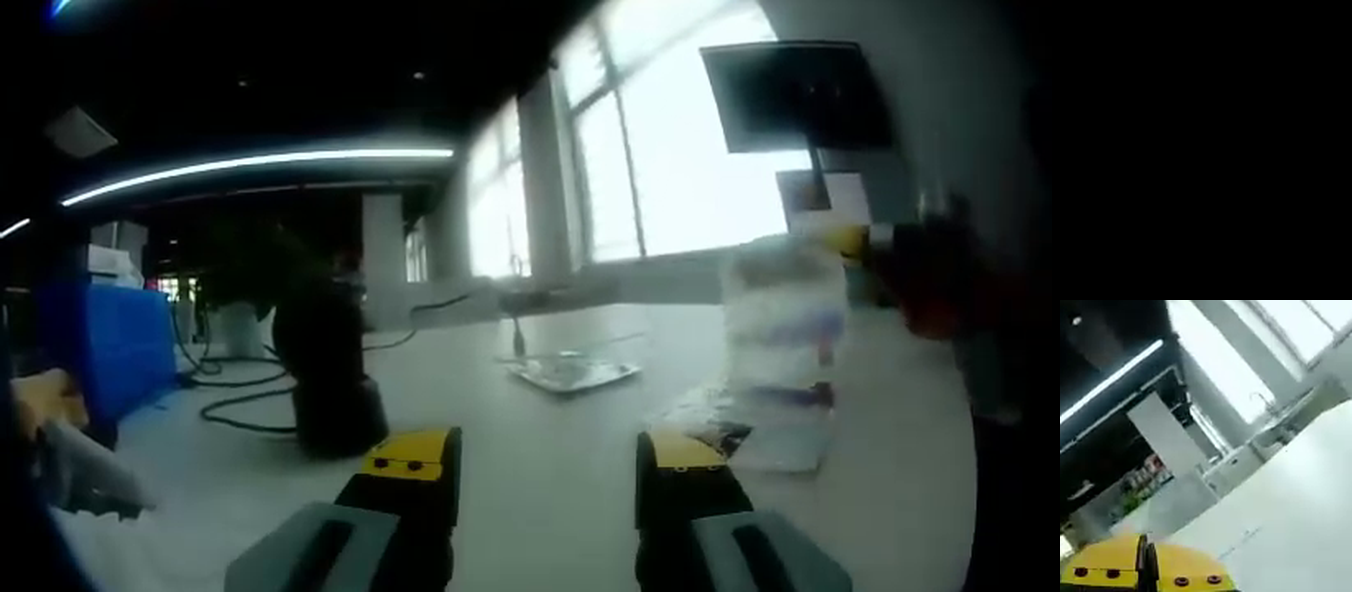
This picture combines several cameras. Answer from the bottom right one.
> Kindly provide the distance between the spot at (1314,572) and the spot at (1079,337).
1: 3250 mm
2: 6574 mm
1
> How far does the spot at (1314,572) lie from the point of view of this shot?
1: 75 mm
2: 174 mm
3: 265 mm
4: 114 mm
3
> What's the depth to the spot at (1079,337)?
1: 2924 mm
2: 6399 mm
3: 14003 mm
1
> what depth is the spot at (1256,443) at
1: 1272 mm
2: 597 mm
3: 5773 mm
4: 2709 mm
4
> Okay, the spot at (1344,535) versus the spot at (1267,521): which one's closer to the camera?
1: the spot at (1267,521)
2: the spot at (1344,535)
2
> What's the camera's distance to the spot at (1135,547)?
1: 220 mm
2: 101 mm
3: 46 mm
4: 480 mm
2
